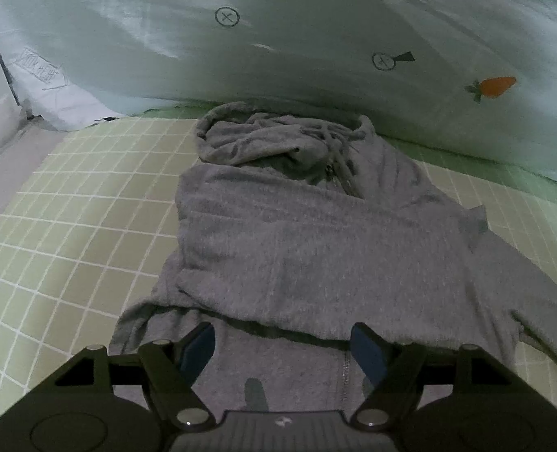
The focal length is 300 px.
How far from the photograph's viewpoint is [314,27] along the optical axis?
0.288 metres

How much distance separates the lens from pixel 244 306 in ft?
0.705

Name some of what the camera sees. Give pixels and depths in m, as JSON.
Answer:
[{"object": "pale quilt", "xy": [323, 42], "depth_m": 0.303}, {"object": "green checked sheet", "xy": [58, 213], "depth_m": 0.293}]

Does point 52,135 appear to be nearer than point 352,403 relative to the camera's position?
No

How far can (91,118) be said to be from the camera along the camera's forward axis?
0.439m

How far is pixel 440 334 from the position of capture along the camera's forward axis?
202mm

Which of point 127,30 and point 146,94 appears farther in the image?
point 146,94

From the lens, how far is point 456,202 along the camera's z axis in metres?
0.303

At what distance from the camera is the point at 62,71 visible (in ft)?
1.289

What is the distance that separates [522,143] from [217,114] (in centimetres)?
46.9

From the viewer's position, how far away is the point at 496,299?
0.225 metres

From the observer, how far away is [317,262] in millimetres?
243

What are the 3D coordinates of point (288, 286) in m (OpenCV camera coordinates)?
(0.008, 0.047, 0.229)

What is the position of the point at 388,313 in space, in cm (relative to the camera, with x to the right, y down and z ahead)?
(8.5, 6.7, 21.4)

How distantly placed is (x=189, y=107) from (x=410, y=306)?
1.386 ft

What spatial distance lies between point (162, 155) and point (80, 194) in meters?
0.117

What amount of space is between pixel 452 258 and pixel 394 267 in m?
0.067

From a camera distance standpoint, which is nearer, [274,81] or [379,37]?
[379,37]
